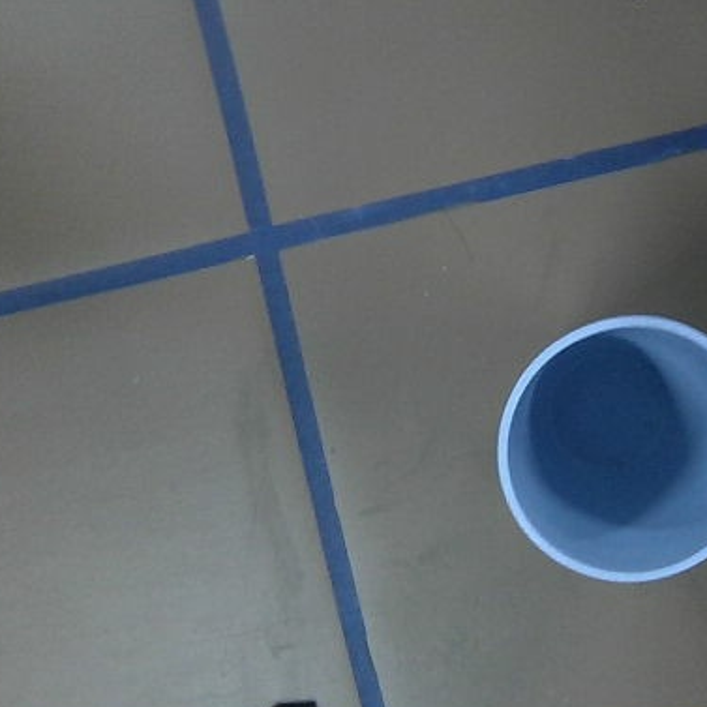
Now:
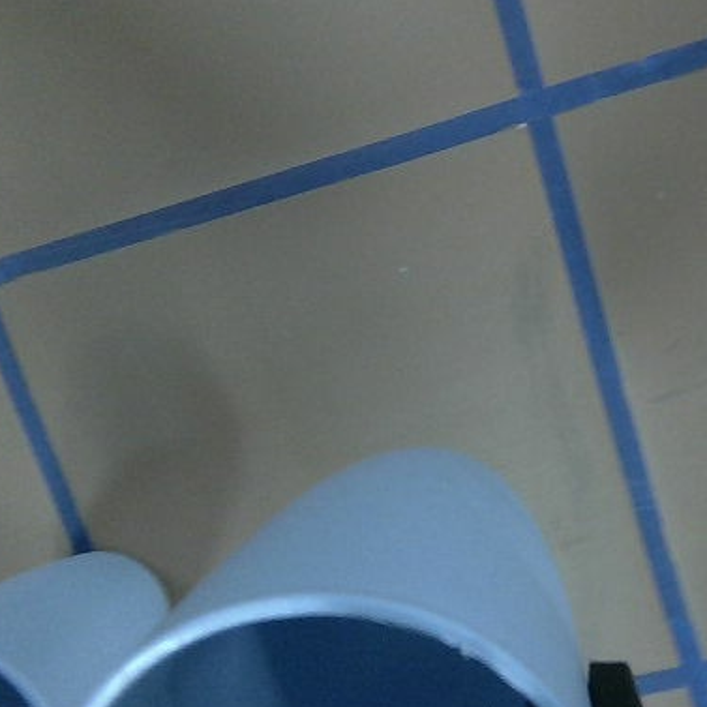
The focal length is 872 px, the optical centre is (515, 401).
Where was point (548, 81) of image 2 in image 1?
[275, 220]
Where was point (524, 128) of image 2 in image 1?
[252, 260]
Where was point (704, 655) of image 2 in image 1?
out of view
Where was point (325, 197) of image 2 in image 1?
[68, 307]
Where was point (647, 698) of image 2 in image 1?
out of view
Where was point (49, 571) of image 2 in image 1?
out of view
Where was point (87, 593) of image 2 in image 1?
out of view
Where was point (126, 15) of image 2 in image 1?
out of view
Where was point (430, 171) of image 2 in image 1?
[166, 291]
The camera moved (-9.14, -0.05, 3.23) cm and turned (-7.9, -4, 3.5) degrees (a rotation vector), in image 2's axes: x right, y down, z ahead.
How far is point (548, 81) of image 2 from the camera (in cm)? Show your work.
In image 1: (275, 220)
Lens distortion: small
Corrected for the turn = (275, 220) rotated by (7.9, 4, -3.5) degrees = (317, 108)
Shift in x = 317 − 548 = -231 px
Pixels from centre = 317 − 515 = -198 px
Depth = (focal length × move right − pixels from centre × move ahead) / shift = (872 × (-9.14) − (-198) × 3.23) / (-231) = (-7970.08 − (-639.54)) / (-231) = -7330.54 / (-231) = 31.7 cm
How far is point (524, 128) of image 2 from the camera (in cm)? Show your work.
In image 1: (252, 260)
Lens distortion: small
Corrected for the turn = (252, 260) rotated by (7.9, 4, -3.5) degrees = (298, 152)
Shift in x = 298 − 524 = -226 px
Pixels from centre = 298 − 515 = -217 px
Depth = (focal length × move right − pixels from centre × move ahead) / shift = (872 × (-9.14) − (-217) × 3.23) / (-226) = (-7970.08 − (-700.91)) / (-226) = -7269.17 / (-226) = 32.2 cm
